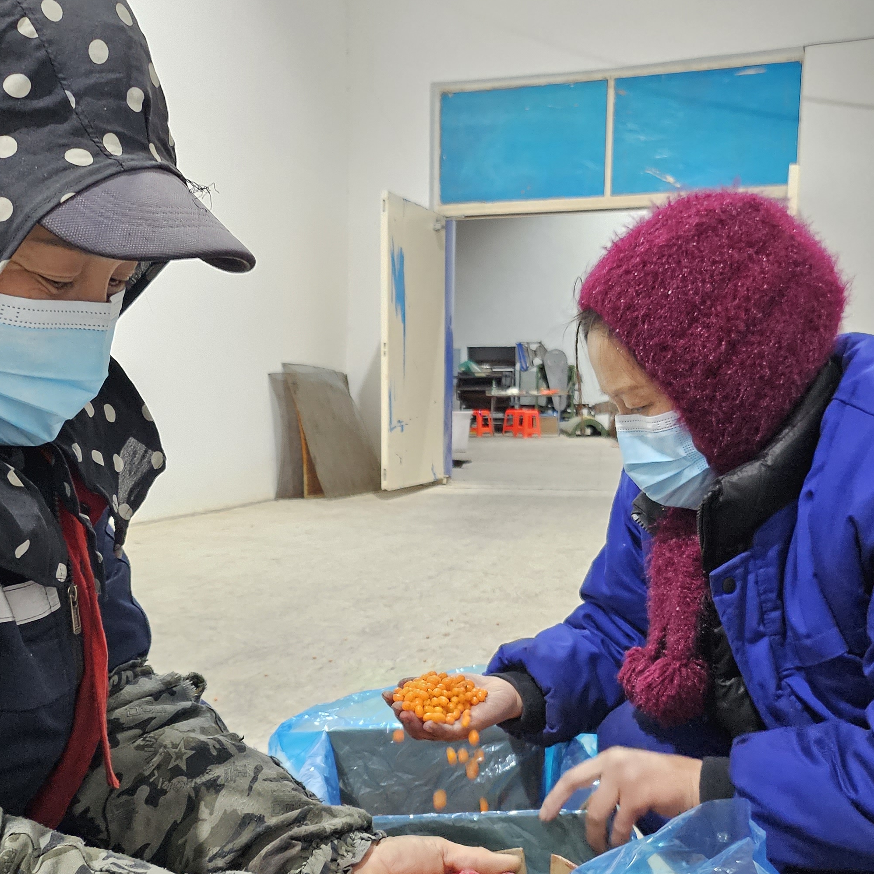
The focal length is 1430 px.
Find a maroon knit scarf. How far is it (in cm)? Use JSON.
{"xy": [671, 625], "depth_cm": 125.8}
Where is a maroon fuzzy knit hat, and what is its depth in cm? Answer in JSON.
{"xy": [721, 382], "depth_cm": 111.7}
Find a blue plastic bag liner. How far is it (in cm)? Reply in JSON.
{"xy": [413, 767], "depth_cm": 159.8}
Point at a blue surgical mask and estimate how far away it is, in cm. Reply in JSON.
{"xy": [28, 366], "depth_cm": 92.5}
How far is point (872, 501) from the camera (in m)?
1.049
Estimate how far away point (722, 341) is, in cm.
110.3
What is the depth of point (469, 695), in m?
1.427
